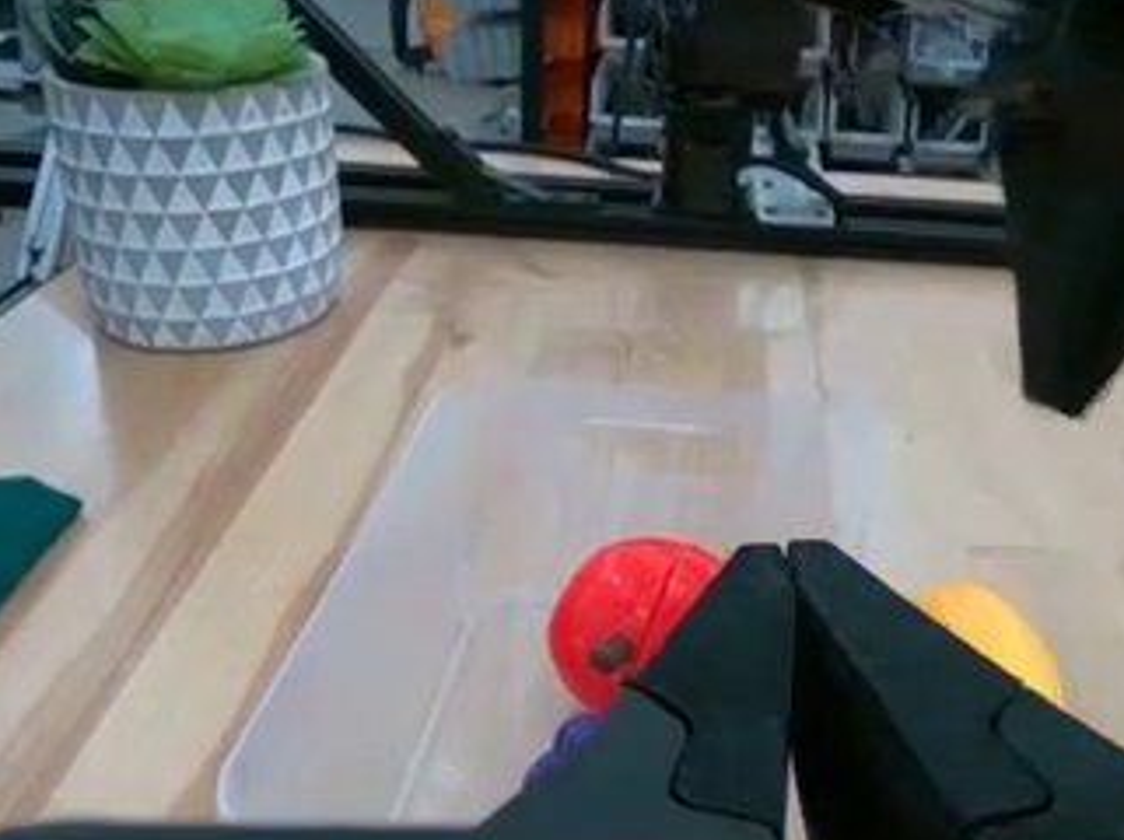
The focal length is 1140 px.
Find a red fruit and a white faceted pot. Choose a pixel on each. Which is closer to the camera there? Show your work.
Red fruit: at (639, 582), depth ~ 33.3 cm
White faceted pot: at (194, 166), depth ~ 51.9 cm
Depths: 33.3 < 51.9
Answer: red fruit
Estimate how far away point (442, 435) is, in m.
0.505
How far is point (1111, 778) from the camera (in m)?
0.061
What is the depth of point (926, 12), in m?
0.254
